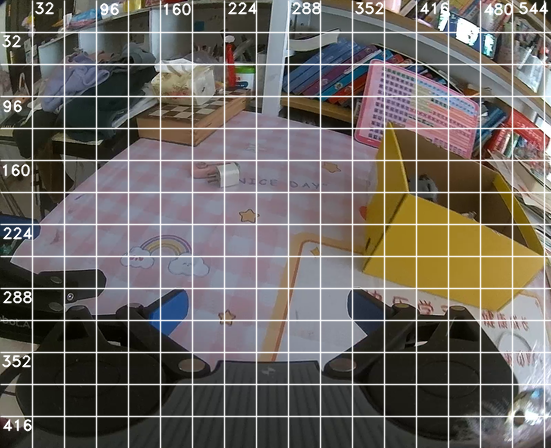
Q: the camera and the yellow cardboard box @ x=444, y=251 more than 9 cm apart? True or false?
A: True
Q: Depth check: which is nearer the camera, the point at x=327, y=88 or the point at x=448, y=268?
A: The point at x=448, y=268
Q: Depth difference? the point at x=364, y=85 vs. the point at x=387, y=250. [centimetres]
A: 29.0 cm
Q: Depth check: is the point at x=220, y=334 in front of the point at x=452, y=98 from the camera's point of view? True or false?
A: True
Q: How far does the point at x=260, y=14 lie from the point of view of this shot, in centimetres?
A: 64.4 cm
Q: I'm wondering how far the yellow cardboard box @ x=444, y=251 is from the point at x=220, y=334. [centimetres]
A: 24.0 cm
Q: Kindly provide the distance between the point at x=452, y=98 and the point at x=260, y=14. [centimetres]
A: 65.3 cm
